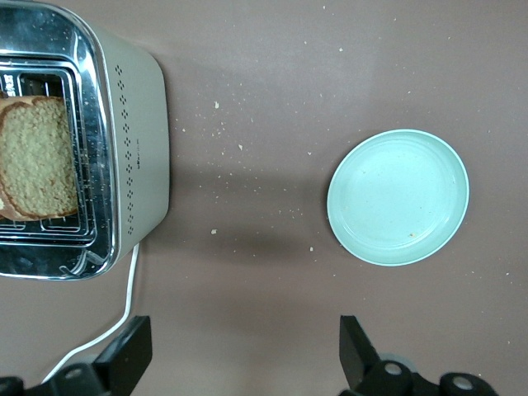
Compare the mint-green plate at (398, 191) and the bread: which is nearer the fingertips?
=> the bread
How far above or below the gripper's pointing line does the toaster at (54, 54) sit in the in-hand camera?
=> up 0.173 m
What lateral correction lines the TCP up with the toaster?
=> left 0.163 m
How far must the jaws travel forward to reach the level of the toaster?
=> approximately 0.108 m
